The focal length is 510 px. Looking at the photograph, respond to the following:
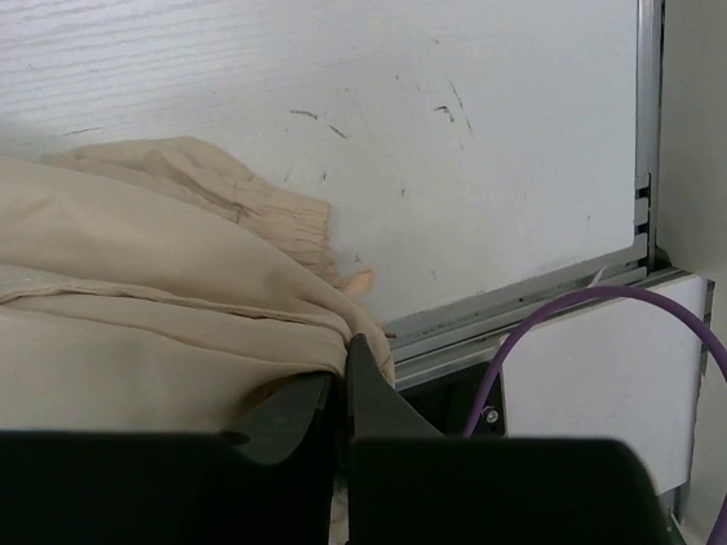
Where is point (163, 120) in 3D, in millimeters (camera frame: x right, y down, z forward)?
(-104, -79, 264)

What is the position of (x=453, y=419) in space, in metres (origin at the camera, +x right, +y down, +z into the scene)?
(0.068, 0.110, 0.374)

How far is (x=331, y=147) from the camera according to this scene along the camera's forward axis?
29.5cm

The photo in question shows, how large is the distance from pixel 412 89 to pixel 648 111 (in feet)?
0.634

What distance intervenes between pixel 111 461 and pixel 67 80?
0.886 ft

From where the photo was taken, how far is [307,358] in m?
0.121

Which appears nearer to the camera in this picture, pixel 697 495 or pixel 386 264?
pixel 386 264

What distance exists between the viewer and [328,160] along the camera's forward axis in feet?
0.972

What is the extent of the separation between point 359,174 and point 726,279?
307 mm

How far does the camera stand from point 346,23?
27.8 cm

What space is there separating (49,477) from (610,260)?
0.420 m

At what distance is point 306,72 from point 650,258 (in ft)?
1.042

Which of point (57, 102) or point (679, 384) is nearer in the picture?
point (57, 102)

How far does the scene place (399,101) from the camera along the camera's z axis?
0.982 ft

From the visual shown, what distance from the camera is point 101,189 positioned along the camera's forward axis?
0.647ft

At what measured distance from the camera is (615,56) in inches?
13.20

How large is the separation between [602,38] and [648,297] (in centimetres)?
19.4

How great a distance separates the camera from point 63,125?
0.823 feet

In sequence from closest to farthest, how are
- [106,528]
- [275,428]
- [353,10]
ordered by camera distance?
[106,528] < [275,428] < [353,10]

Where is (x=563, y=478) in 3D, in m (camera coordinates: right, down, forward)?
(0.013, 0.013, 0.031)

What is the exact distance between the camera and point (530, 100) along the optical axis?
1.067 ft

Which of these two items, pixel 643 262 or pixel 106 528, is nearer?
pixel 106 528

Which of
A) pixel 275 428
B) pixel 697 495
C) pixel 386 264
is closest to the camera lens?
pixel 275 428
